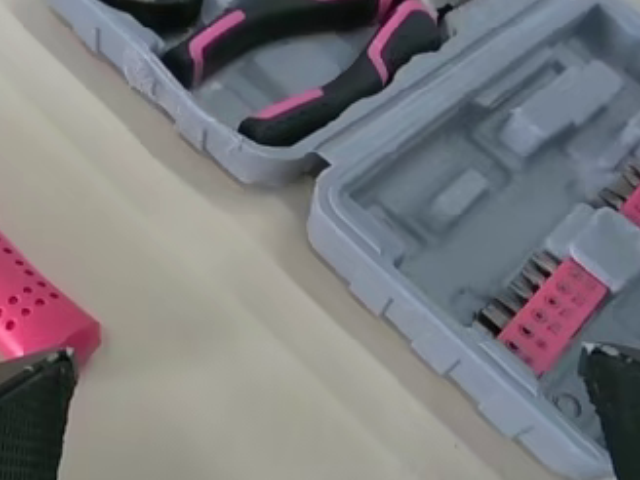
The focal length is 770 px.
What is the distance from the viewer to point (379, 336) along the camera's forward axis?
0.226m

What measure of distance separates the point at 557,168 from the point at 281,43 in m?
0.107

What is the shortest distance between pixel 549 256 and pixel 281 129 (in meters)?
0.093

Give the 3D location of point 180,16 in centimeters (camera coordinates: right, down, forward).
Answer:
(-4.8, -7.5, 26.3)

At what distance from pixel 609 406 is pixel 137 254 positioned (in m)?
0.153

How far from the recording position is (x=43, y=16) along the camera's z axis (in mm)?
265

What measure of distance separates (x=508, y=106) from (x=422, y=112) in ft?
0.143

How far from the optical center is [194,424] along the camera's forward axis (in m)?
0.194

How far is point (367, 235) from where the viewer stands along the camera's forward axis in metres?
0.220

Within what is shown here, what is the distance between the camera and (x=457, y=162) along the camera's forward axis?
26.2 centimetres

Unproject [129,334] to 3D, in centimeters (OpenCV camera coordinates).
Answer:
(-5.2, 2.6, 20.4)

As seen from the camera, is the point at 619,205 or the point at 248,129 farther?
the point at 619,205

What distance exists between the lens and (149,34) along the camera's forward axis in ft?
0.818

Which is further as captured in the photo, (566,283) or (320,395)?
(566,283)

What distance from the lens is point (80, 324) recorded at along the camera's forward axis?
0.190m

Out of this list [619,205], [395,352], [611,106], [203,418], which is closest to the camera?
[203,418]

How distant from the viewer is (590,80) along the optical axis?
1.005 feet

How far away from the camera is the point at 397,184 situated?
24.7 cm

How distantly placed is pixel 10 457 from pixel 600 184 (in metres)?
0.247

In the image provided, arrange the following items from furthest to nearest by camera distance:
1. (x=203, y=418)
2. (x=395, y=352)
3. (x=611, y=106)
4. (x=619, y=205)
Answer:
(x=611, y=106), (x=619, y=205), (x=395, y=352), (x=203, y=418)

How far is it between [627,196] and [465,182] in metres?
0.062

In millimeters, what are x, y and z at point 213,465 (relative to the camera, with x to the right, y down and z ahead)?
(-28, 57, 189)

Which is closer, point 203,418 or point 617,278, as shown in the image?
point 203,418
